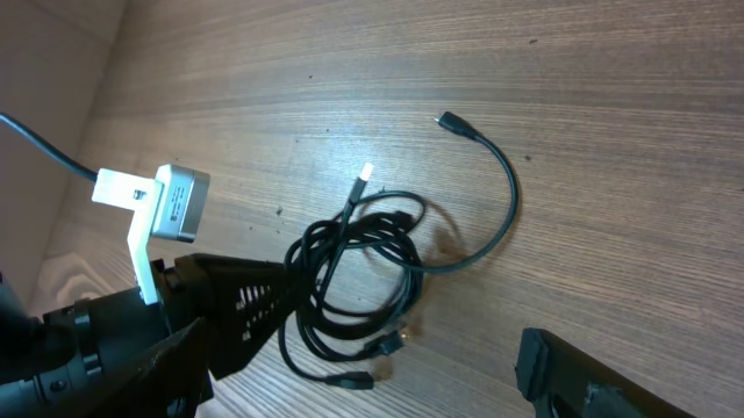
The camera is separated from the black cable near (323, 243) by 299 millimeters.
